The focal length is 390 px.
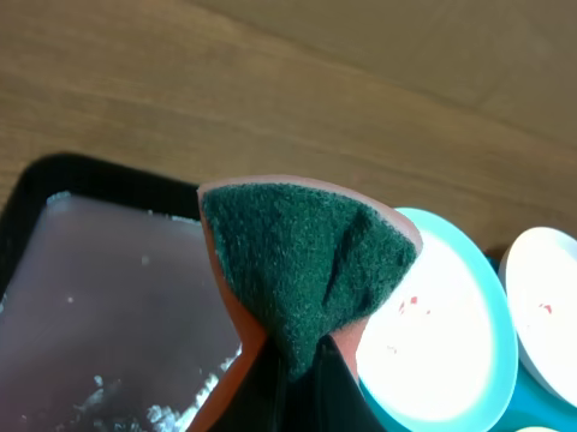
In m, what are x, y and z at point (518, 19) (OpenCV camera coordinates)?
(0.278, -0.238, 0.462)

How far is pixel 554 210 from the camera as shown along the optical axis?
0.527 meters

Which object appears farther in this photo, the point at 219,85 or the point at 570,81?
the point at 570,81

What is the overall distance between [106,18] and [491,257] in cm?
46.8

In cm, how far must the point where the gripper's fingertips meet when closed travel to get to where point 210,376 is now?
17.9

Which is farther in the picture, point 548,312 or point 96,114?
point 548,312

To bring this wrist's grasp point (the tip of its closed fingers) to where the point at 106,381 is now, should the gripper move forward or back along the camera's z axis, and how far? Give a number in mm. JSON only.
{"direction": "forward", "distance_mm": 132}

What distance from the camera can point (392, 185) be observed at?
421 mm

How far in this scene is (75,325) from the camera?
235mm

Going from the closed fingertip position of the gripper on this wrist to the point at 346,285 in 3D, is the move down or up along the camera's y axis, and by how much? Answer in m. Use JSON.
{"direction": "up", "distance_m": 0.019}

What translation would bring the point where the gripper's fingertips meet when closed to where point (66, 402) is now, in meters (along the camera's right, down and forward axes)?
(-0.123, 0.069, 0.120)

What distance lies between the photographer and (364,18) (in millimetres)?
464

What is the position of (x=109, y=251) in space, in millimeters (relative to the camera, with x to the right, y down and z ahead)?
(-120, 24, 265)

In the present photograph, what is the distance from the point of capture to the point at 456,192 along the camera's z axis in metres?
0.459

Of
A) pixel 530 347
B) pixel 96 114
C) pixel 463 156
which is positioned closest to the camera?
pixel 96 114

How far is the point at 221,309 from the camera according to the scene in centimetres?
27.6

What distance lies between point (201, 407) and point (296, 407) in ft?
0.605

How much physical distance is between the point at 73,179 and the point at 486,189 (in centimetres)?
45.3

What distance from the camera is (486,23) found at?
0.466 meters

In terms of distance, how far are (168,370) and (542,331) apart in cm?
35.6

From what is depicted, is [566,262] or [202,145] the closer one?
[202,145]

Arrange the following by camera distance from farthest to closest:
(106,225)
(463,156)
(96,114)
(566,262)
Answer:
1. (463,156)
2. (566,262)
3. (96,114)
4. (106,225)

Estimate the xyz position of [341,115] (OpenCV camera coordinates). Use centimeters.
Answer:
(6.1, -11.5, 44.7)

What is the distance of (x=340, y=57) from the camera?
1.653 feet

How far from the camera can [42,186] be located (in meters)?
0.253

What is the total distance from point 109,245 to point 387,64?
415 millimetres

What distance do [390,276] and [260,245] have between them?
0.097 ft
